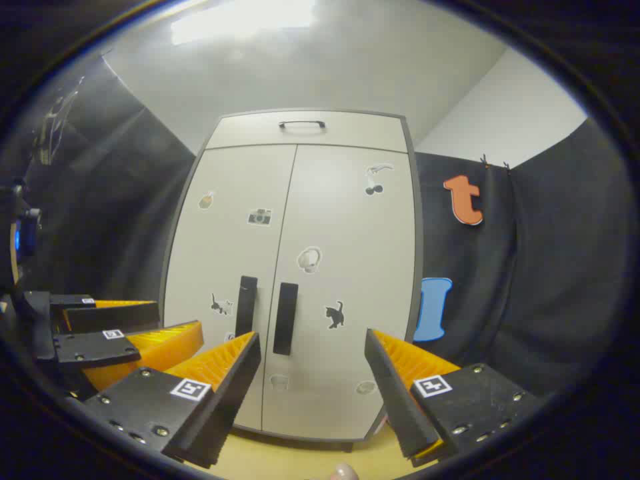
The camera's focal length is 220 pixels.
the point at 458,290 depth from viewpoint - 74.0 cm.
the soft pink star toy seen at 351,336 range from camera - Not found.
